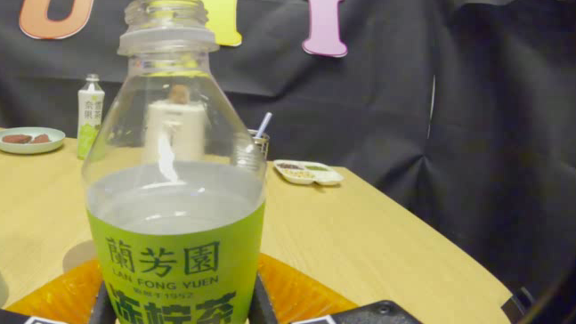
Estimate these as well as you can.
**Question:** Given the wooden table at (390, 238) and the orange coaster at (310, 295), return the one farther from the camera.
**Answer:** The more distant is the wooden table.

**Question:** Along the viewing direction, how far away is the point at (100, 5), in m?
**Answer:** The point at (100, 5) sits about 0.621 metres away.

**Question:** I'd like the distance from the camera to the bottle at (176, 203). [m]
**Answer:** Its depth is about 0.075 metres.

